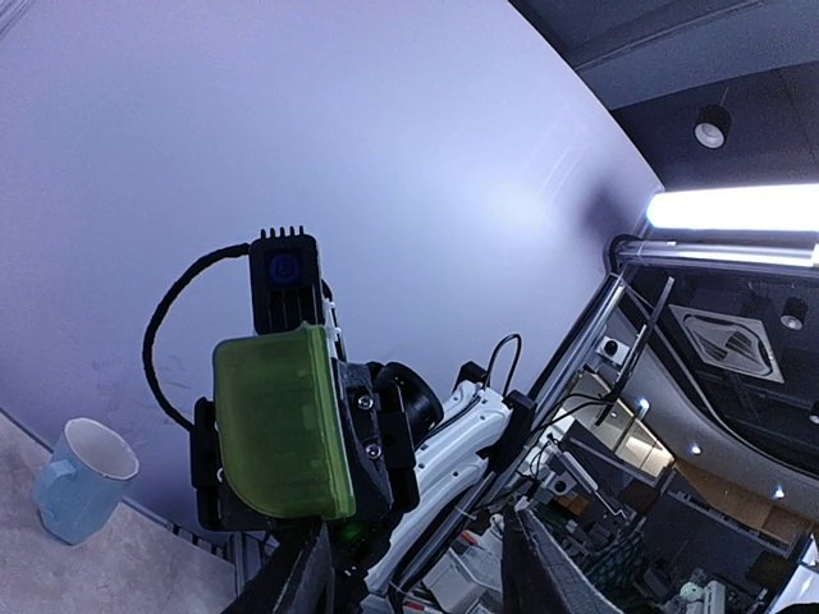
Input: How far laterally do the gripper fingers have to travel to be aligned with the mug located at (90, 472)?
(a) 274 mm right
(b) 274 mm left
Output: (b)
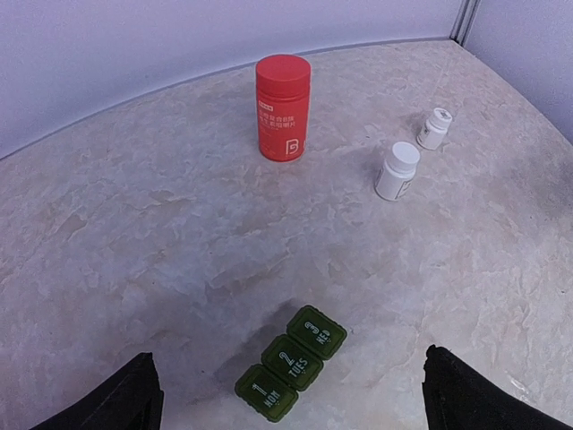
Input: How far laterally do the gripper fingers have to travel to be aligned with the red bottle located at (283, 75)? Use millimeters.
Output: 4 mm left.
